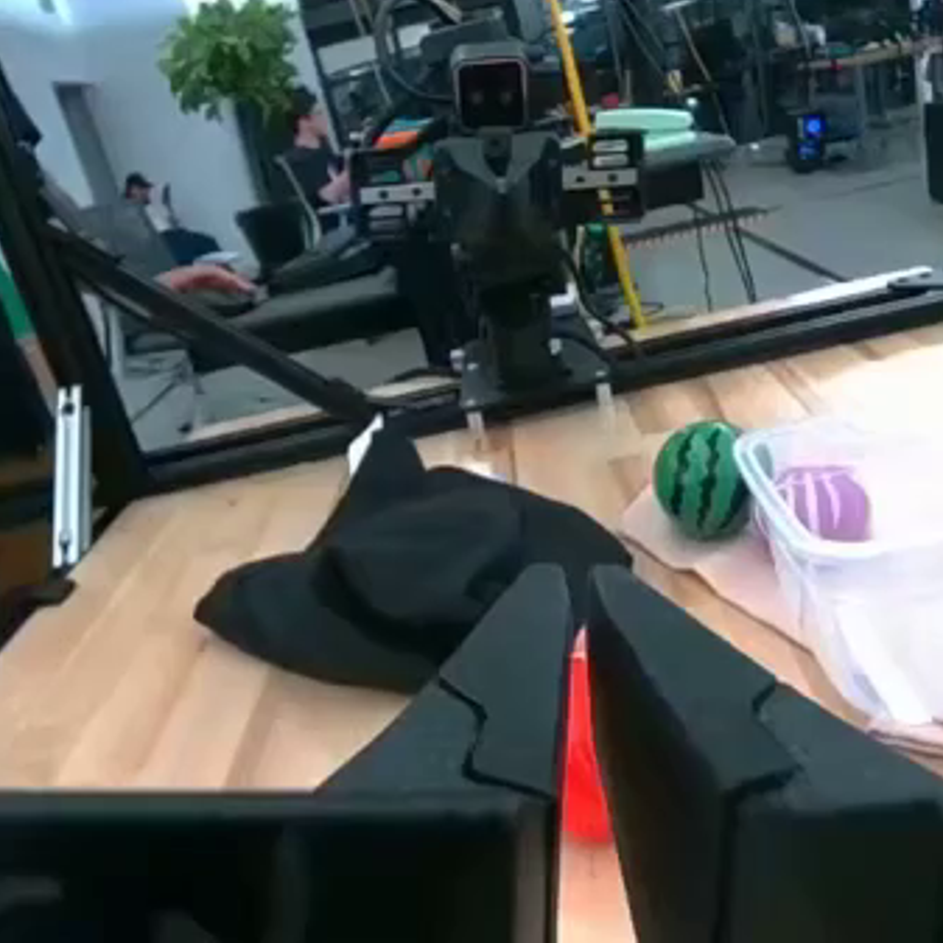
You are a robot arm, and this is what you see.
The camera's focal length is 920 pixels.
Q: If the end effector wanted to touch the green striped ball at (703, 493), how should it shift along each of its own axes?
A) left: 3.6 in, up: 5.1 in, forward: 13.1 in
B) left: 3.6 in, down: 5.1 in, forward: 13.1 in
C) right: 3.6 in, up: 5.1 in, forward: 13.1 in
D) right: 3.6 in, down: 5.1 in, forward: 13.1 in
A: D
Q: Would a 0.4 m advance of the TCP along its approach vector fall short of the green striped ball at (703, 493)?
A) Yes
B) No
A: B
